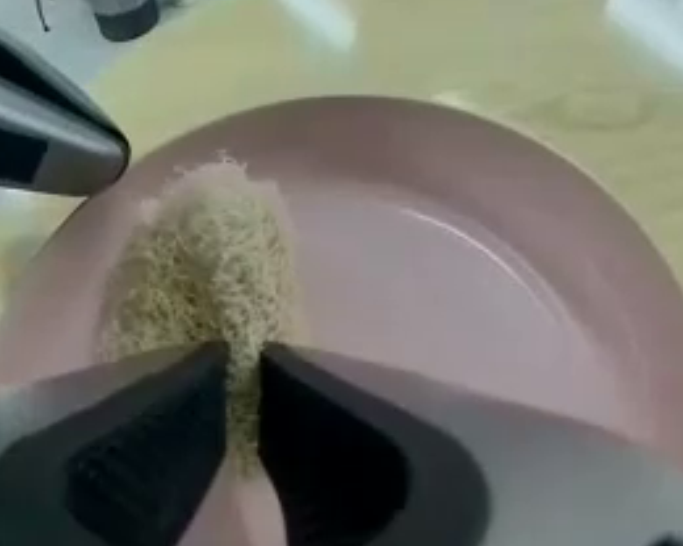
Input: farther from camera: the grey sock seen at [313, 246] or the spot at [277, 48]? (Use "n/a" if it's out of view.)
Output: n/a
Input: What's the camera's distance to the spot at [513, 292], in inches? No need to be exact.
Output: About 7 inches from the camera.
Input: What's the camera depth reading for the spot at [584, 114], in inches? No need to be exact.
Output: Estimated at 8 inches.
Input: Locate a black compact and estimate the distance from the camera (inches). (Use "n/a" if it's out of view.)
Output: n/a
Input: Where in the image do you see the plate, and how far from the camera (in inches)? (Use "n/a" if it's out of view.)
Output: [524, 266], 7 inches
